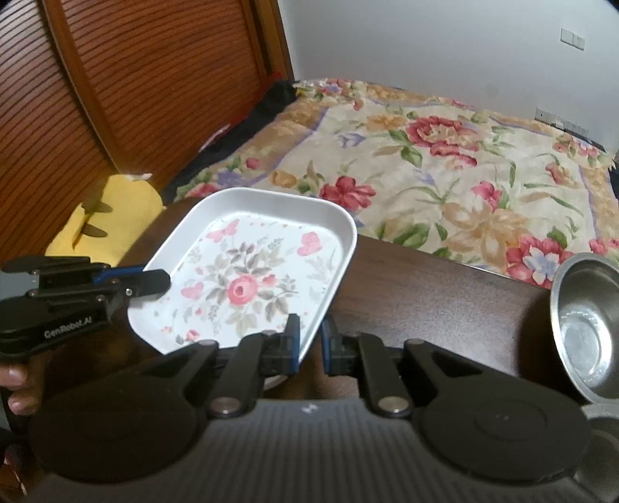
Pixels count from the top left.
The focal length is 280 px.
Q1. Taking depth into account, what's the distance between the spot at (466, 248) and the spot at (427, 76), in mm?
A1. 1585 millimeters.

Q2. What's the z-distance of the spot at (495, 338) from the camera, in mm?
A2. 179 millimeters.

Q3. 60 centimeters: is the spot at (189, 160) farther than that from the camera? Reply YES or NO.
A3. YES.

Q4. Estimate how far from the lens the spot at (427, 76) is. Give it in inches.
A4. 60.3 inches.

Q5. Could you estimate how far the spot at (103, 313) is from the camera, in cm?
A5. 14.4 centimeters.

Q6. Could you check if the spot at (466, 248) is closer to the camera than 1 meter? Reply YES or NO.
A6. YES.

